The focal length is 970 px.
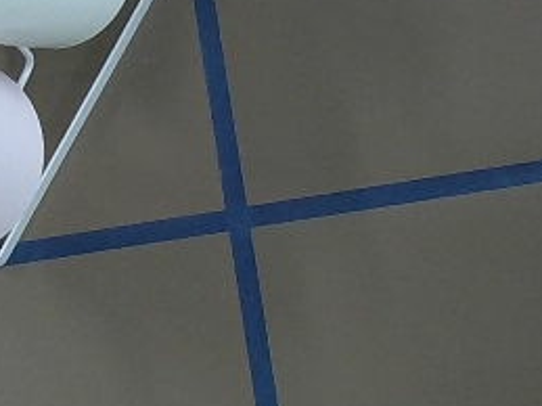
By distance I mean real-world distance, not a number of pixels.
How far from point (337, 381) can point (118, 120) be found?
15.5 cm

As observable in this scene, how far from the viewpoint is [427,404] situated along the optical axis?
435 millimetres

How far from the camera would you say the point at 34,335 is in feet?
1.44

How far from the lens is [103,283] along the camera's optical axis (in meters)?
0.44

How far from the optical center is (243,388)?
17.19 inches

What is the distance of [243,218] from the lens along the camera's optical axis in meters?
0.44

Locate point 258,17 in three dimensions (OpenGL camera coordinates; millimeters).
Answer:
(-6, 86, -448)

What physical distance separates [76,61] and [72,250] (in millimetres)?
87

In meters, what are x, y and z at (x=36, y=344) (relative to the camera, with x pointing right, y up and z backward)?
(-0.107, -0.064, -0.439)

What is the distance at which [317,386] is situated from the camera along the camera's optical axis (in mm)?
436

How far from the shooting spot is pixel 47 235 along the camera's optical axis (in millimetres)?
443

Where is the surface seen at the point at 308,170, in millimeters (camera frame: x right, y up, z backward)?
(17, 15, -443)

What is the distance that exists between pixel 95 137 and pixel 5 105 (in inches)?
4.31

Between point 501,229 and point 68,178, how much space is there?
0.20 metres

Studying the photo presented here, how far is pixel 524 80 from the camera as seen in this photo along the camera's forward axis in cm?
44.5

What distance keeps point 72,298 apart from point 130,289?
2.7cm

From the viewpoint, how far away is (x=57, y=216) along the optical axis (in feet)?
1.45

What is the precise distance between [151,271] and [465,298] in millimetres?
141
